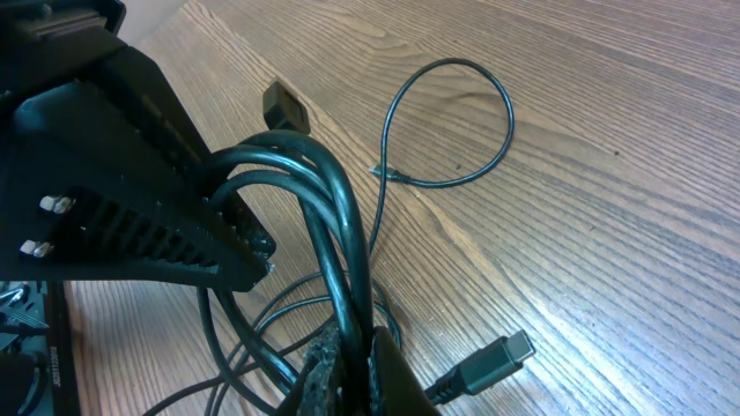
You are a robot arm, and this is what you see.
1. Check which of the point at (x=269, y=41) and the point at (x=453, y=272) is farther from the camera.
Between the point at (x=269, y=41) and the point at (x=453, y=272), the object deeper in the scene is the point at (x=269, y=41).
2. Find the real distance, not the image one, between the point at (x=657, y=209) and the point at (x=683, y=334). In inches, please.
The point at (x=657, y=209) and the point at (x=683, y=334) are 3.2 inches apart.
3. From this vantage point, how far off is the point at (x=657, y=209) (inches)?
The point at (x=657, y=209) sits 10.0 inches from the camera.
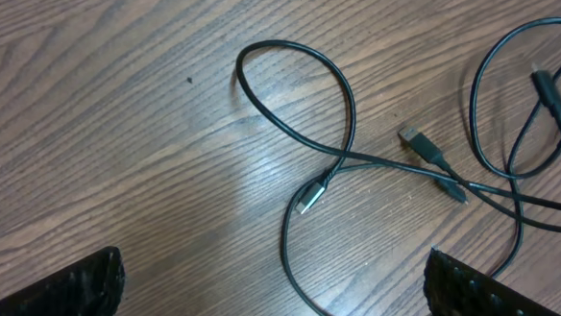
4. Find the real distance, not the image one, between the point at (x=330, y=271) and the point at (x=371, y=210). In inches, please.
The point at (x=330, y=271) and the point at (x=371, y=210) are 2.4 inches apart.
5. From this vantage point, how far off is the point at (x=27, y=274) (inches)?
The point at (x=27, y=274) sits 8.7 inches from the camera.
